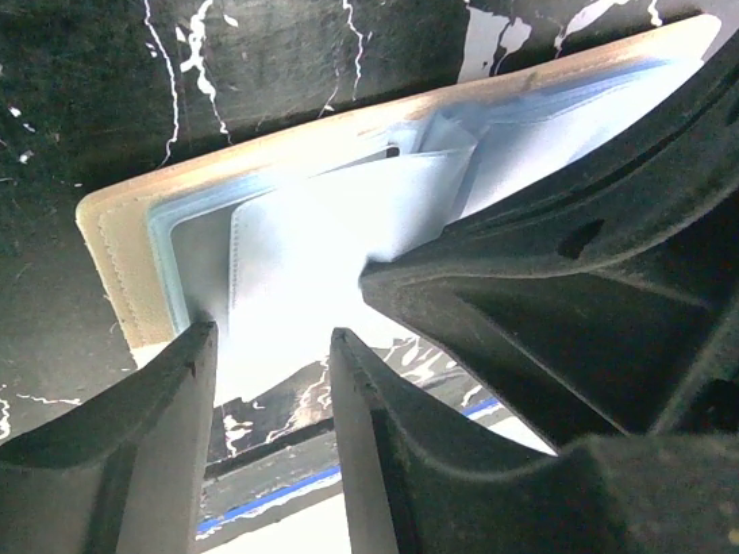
is the camera less than 1 inch away from point x=33, y=29
(yes/no)
no
Tell me which of point x=543, y=397 and the open card holder seen at x=122, y=268 is more distant from the lens.
point x=543, y=397
Depth of point x=584, y=372 from the viewer? Roughly is fine.
roughly 5 inches
